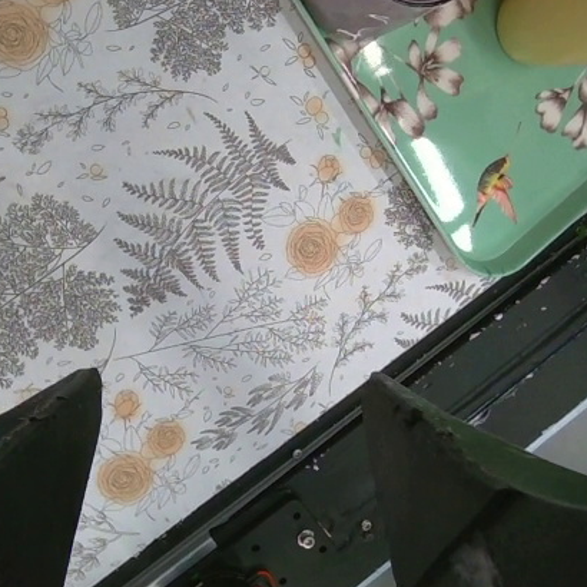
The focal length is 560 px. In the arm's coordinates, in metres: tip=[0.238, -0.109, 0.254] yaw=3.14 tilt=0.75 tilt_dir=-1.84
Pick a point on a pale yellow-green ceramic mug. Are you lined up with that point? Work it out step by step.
Pale yellow-green ceramic mug: at (574, 12)
Spot straight below the gripper: (146, 288)
Gap right in the image ≈ 0.251 m
Gap up in the image ≈ 0.174 m
Image right, in the arm's axes = (cos(yaw), sin(yaw)) = (cos(3.14), sin(3.14)) = (-1.000, 0.002)
Image up, in the arm's axes = (-sin(yaw), cos(yaw)) = (-0.002, -1.000)
Move = gap right * image right + gap up * image up = 0.251 * (-1.000, 0.002) + 0.174 * (-0.002, -1.000) = (-0.251, -0.173) m
Goal = tip + move = (0.238, -0.109) + (-0.251, -0.173) = (-0.013, -0.282) m
Distance to move = sqrt((-0.251)^2 + (-0.173)^2) = 0.305 m
Lined up (within 0.02 m)? 0.305 >= 0.02, so no
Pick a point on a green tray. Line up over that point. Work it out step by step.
Green tray: at (467, 119)
Spot straight below the gripper: (146, 288)
Gap right in the image ≈ 0.236 m
Gap up in the image ≈ 0.124 m
Image right, in the arm's axes = (cos(yaw), sin(yaw)) = (cos(3.14), sin(3.14)) = (-1.000, 0.002)
Image up, in the arm's axes = (-sin(yaw), cos(yaw)) = (-0.002, -1.000)
Move = gap right * image right + gap up * image up = 0.236 * (-1.000, 0.002) + 0.124 * (-0.002, -1.000) = (-0.236, -0.124) m
Goal = tip + move = (0.238, -0.109) + (-0.236, -0.124) = (0.002, -0.233) m
Distance to move = sqrt((-0.236)^2 + (-0.124)^2) = 0.267 m
Lined up already (within 0.02 m)? 0.267 >= 0.02, so no
